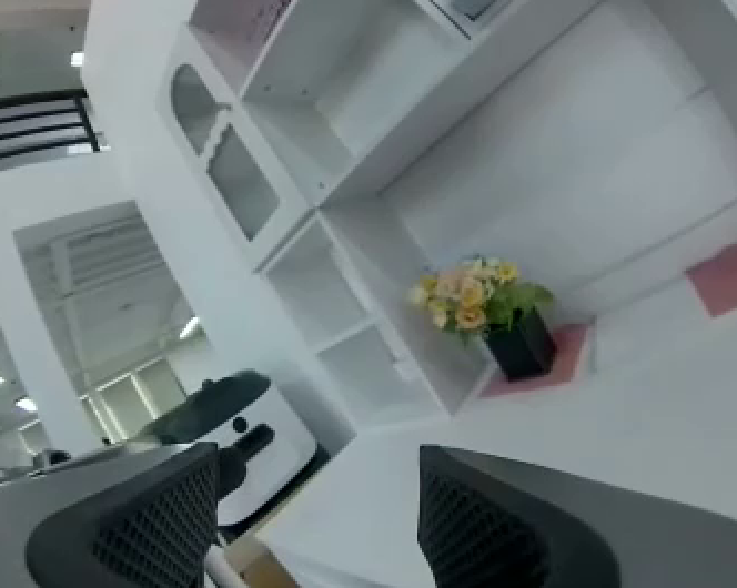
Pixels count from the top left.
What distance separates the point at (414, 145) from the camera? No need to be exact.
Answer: 0.67 m
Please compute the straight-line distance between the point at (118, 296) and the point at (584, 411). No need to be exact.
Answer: 4.01 m
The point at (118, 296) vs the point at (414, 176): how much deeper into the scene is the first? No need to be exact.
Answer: 2.28 m
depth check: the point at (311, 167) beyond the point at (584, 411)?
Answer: yes
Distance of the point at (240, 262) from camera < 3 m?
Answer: yes
